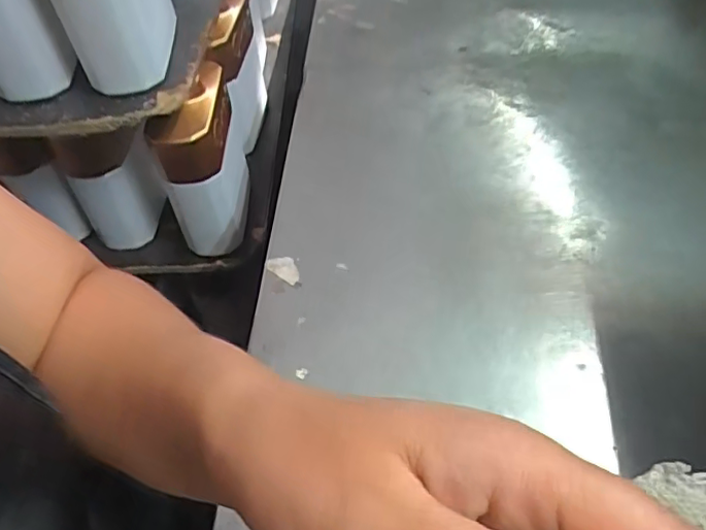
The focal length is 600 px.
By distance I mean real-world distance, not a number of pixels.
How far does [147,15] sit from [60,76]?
77mm

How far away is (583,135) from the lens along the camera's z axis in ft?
1.364

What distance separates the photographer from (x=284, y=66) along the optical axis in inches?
29.08

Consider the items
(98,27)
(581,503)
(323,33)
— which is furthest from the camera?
(323,33)

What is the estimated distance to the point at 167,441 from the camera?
195 mm

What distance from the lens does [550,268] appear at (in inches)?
14.74

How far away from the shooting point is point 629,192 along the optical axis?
399 millimetres

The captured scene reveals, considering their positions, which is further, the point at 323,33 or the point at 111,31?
the point at 323,33

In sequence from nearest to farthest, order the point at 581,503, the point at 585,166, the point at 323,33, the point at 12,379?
the point at 581,503, the point at 12,379, the point at 585,166, the point at 323,33

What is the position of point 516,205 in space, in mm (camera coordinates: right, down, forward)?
(109, -39, 399)

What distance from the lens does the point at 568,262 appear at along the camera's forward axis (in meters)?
0.375

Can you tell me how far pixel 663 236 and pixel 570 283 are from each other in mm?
72

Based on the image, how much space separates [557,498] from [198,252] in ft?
1.527

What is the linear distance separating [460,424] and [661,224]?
309 millimetres

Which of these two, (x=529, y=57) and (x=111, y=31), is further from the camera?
(x=529, y=57)

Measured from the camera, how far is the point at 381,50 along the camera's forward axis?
0.474m

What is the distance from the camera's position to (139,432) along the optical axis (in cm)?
20.7

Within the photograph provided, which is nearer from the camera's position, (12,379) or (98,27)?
(12,379)

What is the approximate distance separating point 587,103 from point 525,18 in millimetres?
84

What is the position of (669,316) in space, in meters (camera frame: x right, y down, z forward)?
(0.192, 0.031, 0.363)

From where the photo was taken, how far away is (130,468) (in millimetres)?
233

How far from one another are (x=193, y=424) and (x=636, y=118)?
0.396m

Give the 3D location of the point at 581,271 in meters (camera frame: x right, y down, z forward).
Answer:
(0.141, 0.004, 0.371)
